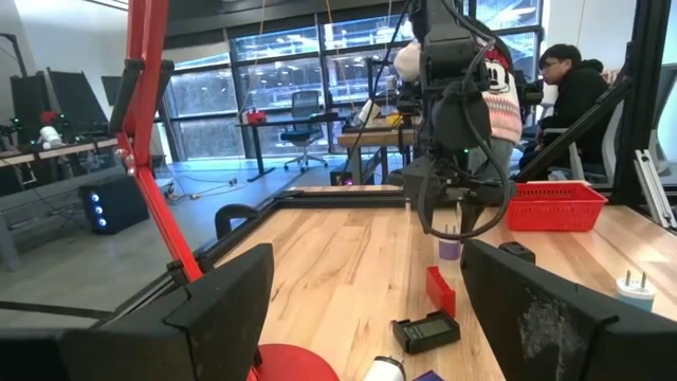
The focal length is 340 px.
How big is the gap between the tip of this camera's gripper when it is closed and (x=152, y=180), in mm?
279

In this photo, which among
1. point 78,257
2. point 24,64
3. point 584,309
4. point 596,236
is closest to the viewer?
point 584,309

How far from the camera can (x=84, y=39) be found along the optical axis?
4.003 metres

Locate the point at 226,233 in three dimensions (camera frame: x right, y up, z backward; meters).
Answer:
(-0.224, -0.078, -0.674)

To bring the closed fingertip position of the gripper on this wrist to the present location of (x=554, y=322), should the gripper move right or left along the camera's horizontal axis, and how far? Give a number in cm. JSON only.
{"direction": "right", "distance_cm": 3.3}

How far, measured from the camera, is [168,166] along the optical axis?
5125 mm

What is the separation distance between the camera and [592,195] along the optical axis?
0.569 m

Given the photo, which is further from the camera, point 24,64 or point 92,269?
point 24,64

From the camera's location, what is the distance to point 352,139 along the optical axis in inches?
86.99

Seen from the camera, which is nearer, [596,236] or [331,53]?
[596,236]

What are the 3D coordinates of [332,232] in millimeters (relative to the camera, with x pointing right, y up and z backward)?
(-15, -75, -666)

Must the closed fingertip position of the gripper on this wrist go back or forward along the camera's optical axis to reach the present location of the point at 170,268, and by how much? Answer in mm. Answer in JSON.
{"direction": "forward", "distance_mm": 167}

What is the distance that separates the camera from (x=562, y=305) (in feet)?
0.217

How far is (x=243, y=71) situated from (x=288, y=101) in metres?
0.737

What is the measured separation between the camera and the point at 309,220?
745 millimetres

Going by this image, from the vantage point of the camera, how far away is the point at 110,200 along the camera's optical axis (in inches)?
130.21

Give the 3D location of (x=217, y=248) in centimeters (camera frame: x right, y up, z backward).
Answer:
(-21.9, -9.7, -60.9)

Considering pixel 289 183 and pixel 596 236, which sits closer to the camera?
pixel 596 236

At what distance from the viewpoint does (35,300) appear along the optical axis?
7.194 ft

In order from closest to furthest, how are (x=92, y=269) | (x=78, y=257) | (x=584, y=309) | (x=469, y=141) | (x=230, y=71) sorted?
(x=584, y=309) → (x=469, y=141) → (x=92, y=269) → (x=78, y=257) → (x=230, y=71)

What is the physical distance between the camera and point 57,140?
313.9 cm

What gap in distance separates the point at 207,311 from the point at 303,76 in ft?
15.650

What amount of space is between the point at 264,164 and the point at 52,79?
2459mm

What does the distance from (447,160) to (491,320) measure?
375 mm

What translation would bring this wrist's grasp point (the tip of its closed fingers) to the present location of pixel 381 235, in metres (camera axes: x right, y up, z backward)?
(0.065, -0.058, -0.523)

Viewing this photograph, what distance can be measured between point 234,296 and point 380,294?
1.295 feet

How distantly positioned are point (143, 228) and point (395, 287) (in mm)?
3536
